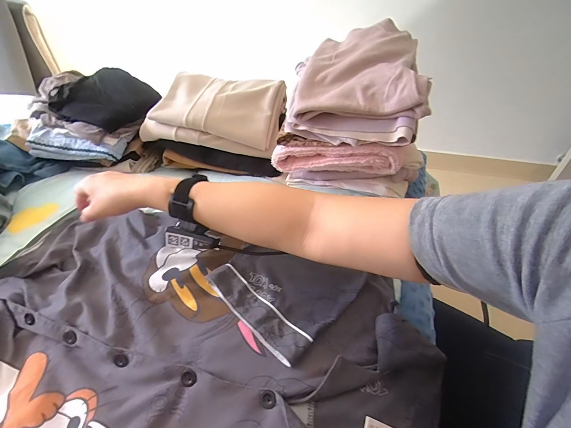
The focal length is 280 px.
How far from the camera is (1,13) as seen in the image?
1.425 metres

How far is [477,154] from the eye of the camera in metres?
1.333

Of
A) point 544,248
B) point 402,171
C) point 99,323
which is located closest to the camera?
point 544,248

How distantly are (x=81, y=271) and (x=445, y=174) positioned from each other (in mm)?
1585

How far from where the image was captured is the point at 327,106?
0.441 m

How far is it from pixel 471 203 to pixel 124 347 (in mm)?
399

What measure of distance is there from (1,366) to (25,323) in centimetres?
5.2

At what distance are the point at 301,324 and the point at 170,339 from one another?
164 millimetres

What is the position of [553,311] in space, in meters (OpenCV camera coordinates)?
(0.170, 0.062, 0.175)

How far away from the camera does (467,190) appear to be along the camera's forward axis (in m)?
1.470

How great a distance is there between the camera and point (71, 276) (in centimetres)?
39.5

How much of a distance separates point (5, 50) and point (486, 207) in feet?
7.663

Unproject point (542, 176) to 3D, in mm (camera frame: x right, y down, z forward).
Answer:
(1237, -181, 1331)

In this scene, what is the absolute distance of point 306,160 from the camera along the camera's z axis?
0.521 m

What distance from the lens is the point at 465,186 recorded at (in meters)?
1.466

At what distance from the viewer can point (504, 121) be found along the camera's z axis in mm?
1177

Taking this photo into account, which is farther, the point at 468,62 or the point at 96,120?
the point at 468,62

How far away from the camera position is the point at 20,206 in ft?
1.916

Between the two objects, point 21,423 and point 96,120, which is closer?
point 21,423

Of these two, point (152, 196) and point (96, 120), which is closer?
point (152, 196)

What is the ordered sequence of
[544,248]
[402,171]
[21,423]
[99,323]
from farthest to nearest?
[402,171], [99,323], [21,423], [544,248]

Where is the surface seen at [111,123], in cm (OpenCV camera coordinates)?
(-36.2, -18.9, 57.5)

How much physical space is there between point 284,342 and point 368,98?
379 millimetres
